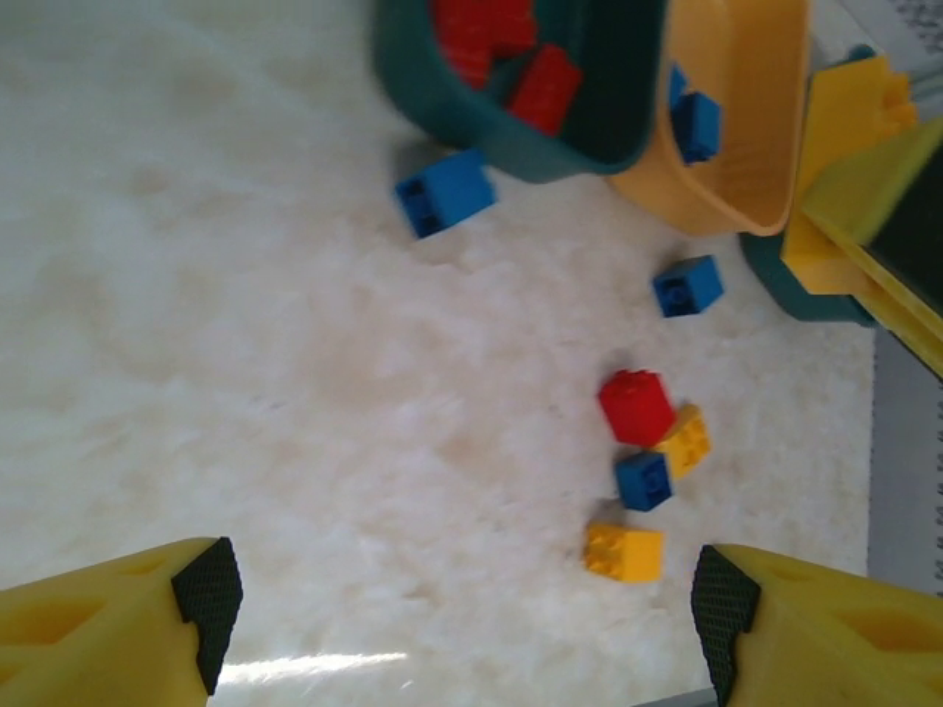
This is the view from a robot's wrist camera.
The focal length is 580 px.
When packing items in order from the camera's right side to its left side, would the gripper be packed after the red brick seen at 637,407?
Yes
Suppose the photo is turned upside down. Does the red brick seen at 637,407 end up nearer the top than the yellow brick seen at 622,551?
No
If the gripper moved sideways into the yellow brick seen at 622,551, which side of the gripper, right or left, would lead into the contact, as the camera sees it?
Right
